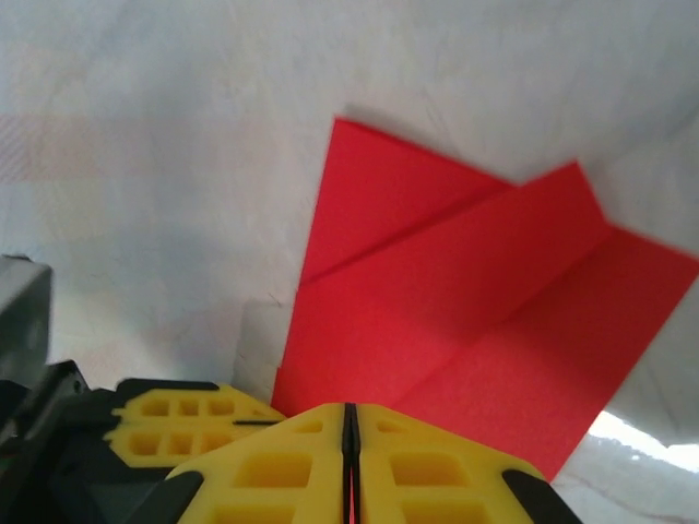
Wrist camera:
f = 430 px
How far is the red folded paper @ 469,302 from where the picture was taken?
~11.2 centimetres
